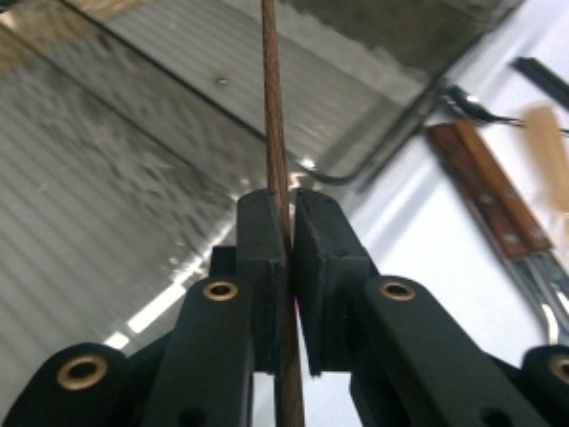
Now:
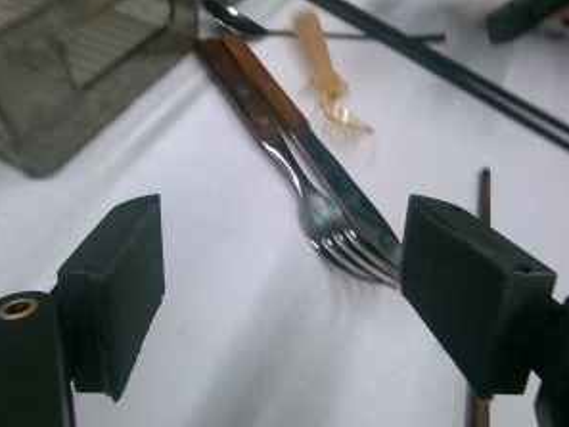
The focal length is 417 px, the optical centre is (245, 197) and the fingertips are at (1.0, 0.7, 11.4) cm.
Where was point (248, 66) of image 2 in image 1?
[487, 167]
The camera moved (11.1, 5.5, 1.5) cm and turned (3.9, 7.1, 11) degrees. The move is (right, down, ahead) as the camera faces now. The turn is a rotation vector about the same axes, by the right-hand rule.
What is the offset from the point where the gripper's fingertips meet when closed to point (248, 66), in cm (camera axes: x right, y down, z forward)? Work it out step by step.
Match in image 1: (487, 167)
Lens distortion: small
Corrected for the turn = (487, 167) rotated by (-3.9, -7.1, -11) degrees = (415, 158)
Shift in x = 415 - 248 = 167 px
Pixels from centre = 415 - 245 = 170 px
Depth = (focal length * move right - pixels from centre * move ahead) / shift = (417 * 11.1 - 170 * 1.5) / 167 = (4628.7 - 255) / 167 = 4373.7 / 167 = 26.2 cm
Right of the camera = (x - centre x) * depth / focal length = (248 - 245) * 26.2 / 417 = 0.2 cm
Down from the camera = (y - centre y) * depth / focal length = (66 - 197) * 26.2 / 417 = -8.2 cm
Offset = (right, down, depth) - fingertips = (0.2, -8.2, 26.2) - (1.0, 0.7, 11.4) = (-0.8, -8.9, 14.8) cm
Between the fingers? no
